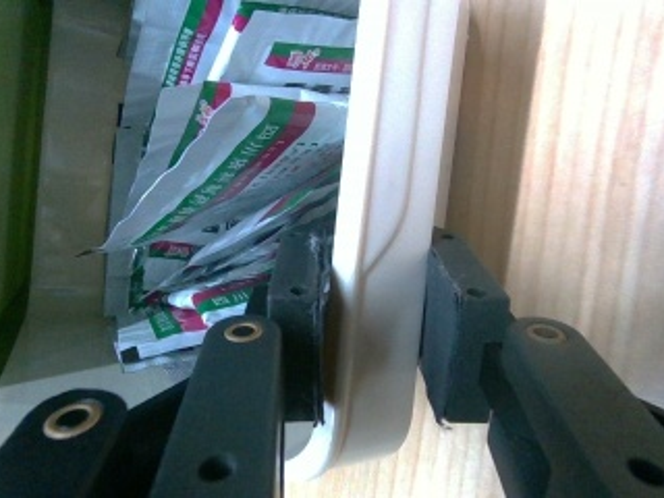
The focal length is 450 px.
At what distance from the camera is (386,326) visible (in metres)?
0.09

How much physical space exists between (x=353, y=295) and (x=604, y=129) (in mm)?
75

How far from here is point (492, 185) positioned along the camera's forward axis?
0.14 m

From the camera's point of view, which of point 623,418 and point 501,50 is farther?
point 501,50

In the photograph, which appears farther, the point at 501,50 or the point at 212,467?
the point at 501,50

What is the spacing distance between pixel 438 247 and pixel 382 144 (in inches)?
0.93

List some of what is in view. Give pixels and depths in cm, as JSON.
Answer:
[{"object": "cream box", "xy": [391, 208], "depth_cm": 8.8}]

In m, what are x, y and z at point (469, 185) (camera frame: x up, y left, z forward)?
(0.020, -0.044, 0.144)

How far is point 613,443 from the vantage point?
0.05 metres

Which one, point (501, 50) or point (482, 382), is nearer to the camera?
point (482, 382)

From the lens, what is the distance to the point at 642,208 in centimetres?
10.1

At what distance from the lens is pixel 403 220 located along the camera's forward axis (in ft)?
0.29

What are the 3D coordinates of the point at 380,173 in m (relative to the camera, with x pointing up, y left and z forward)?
(0.014, -0.009, 0.086)

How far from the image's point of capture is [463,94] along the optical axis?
0.15 m

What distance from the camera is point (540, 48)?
0.407ft

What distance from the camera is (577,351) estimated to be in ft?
0.21

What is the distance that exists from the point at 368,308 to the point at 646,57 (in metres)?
0.09

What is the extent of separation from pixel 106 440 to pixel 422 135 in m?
0.07
